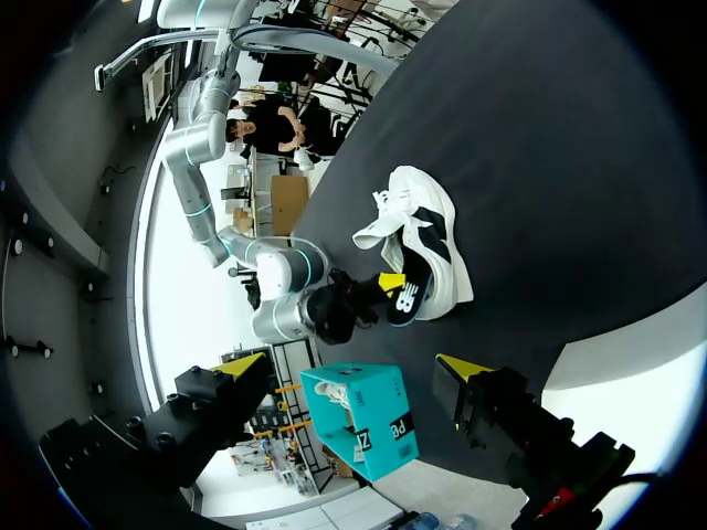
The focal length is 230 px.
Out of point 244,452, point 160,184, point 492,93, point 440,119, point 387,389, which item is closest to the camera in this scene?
point 492,93

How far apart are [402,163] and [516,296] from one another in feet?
1.17

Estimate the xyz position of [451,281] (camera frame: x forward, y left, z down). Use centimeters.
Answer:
(33.2, -15.2, 1.6)

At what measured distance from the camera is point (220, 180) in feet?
11.45

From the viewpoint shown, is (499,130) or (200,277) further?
(200,277)

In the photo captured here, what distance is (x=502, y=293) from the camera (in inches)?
12.04

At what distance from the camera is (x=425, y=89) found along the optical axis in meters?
0.37

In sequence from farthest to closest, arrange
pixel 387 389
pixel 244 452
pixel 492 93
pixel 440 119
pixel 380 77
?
pixel 244 452
pixel 380 77
pixel 387 389
pixel 440 119
pixel 492 93

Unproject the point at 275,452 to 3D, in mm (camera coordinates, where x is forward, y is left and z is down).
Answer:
(2502, 1100, 2643)

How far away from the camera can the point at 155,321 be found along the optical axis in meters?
2.37

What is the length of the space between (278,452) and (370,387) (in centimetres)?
332.5

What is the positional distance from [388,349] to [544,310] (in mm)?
401

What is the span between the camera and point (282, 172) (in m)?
3.90

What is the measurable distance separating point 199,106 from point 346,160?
0.52 meters

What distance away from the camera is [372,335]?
0.63m

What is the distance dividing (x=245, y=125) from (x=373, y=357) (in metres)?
1.93

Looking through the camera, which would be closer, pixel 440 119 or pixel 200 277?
pixel 440 119

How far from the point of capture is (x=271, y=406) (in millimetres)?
2511

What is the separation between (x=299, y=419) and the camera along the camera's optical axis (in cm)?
293.1

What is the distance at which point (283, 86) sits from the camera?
357.9 cm

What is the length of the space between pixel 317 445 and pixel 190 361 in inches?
89.42

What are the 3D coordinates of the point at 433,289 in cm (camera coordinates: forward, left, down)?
(34.0, -12.6, 2.9)

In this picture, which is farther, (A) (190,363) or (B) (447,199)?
(A) (190,363)
